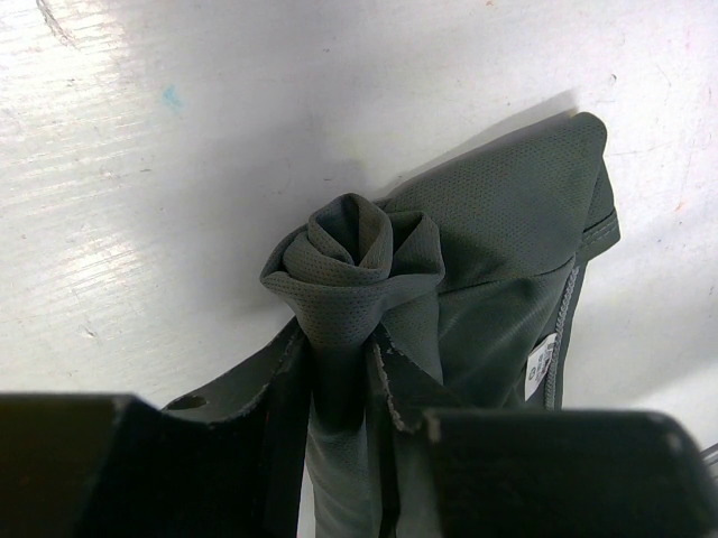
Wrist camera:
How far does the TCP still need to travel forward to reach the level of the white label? 2.4 cm.
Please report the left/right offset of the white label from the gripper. Right: 9.6 cm.
